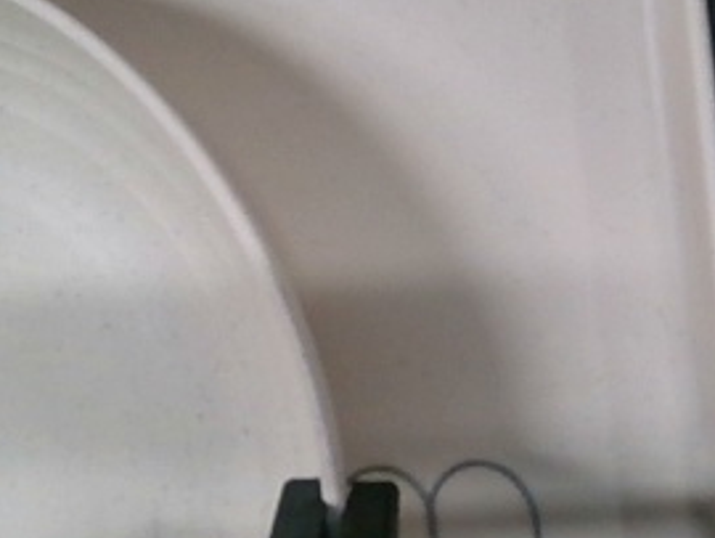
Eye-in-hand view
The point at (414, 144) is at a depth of 0.19 m.
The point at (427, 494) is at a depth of 0.20 m.
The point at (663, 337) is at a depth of 0.18 m.
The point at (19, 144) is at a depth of 0.19 m.
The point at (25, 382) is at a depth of 0.20 m.
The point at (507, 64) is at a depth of 0.18 m.
